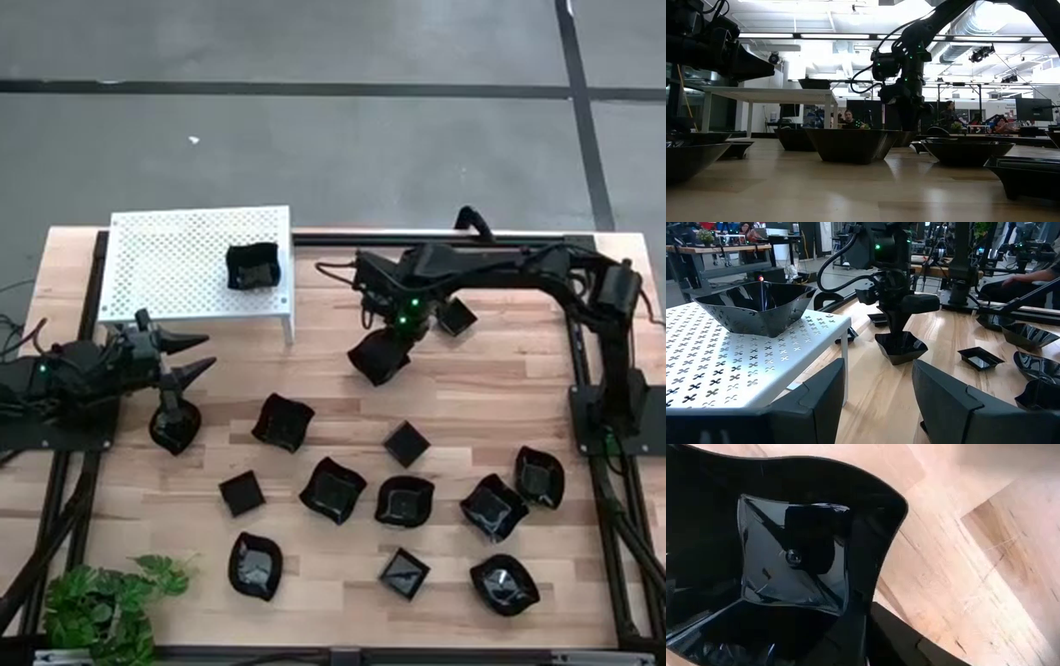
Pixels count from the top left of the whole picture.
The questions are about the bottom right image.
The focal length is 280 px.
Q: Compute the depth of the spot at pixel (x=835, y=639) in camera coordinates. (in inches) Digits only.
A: 2.8
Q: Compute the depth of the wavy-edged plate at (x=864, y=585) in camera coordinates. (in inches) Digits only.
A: 4.8
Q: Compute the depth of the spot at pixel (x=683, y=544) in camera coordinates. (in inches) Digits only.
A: 4.8
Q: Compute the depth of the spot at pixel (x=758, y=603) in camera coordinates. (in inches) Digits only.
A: 5.1
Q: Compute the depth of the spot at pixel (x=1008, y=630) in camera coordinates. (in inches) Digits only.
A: 5.2
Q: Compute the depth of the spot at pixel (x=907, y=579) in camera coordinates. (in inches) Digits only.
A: 5.1
